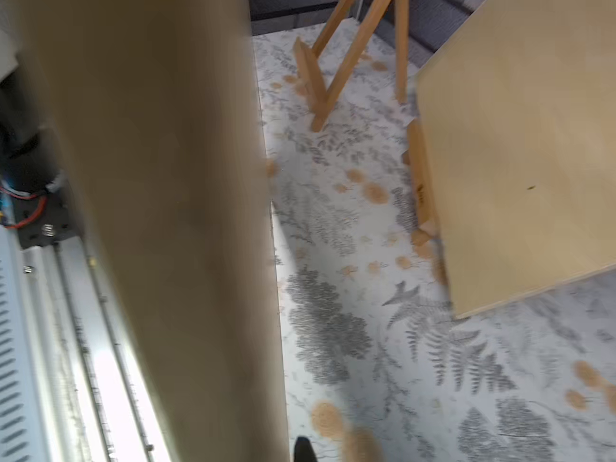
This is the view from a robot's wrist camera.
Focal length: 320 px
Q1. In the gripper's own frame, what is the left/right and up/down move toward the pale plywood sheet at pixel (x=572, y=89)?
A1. right: 29.6 centimetres; up: 8.2 centimetres

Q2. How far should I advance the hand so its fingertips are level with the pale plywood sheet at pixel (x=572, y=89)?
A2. 29.1 centimetres

